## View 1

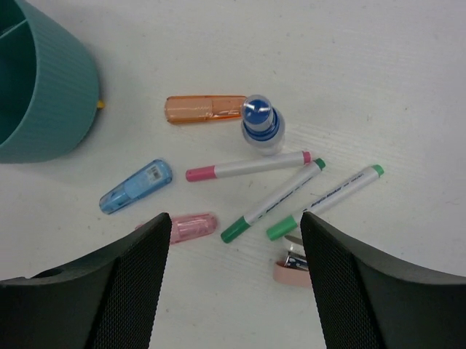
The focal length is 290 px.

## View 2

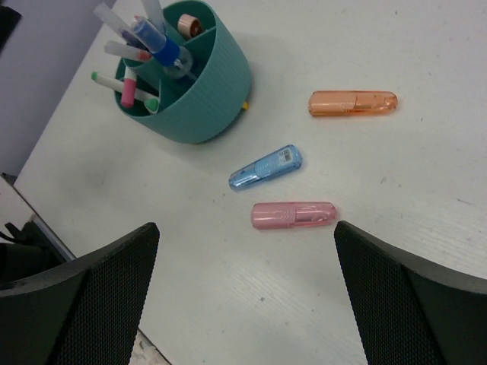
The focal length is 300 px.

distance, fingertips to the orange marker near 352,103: 20.3 centimeters
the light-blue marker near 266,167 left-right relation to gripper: Right
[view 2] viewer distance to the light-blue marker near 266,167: 31.7 centimeters
